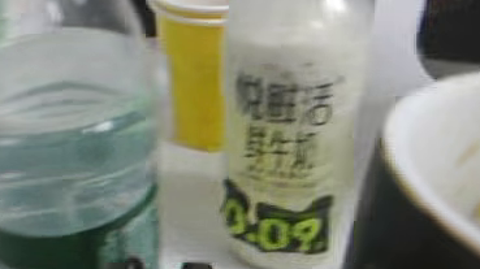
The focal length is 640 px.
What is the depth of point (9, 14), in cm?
16.3
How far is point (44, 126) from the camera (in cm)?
16.6
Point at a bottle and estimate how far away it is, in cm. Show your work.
Position in the image: (299, 18)
Edge pixels: (224, 67), (363, 82)
Size in the image = √((363 - 224)² + (82 - 67)²) = 140 px
Actual size ≈ 4.8 cm
Depth = focal length × actual size / size in the image = 640 × 4.8 / 140 = 21.9 cm
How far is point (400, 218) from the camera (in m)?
0.08
